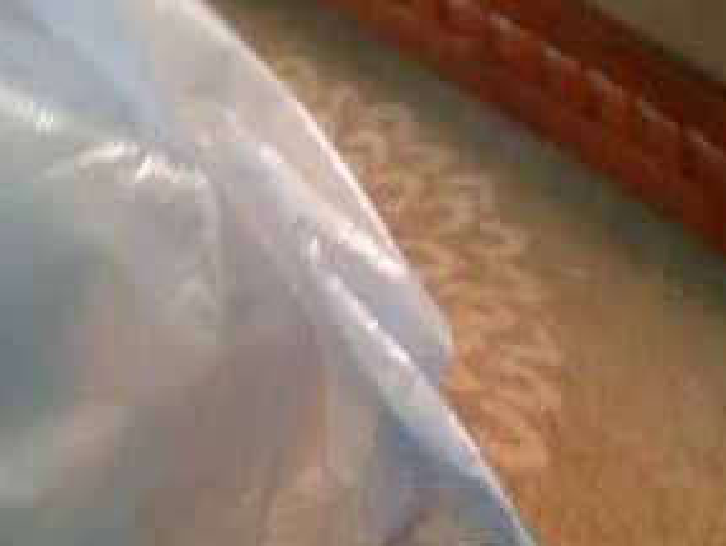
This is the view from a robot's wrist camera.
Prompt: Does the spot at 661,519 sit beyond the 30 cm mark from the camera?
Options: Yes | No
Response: Yes

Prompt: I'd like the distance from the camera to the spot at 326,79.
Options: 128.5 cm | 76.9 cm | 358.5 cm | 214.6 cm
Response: 76.9 cm

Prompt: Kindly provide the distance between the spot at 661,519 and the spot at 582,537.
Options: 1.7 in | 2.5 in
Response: 2.5 in

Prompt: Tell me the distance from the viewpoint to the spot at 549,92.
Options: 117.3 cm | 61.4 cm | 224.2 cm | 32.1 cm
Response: 61.4 cm

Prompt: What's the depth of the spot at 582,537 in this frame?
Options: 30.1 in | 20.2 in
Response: 20.2 in

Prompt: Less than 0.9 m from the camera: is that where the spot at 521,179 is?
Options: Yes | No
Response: Yes

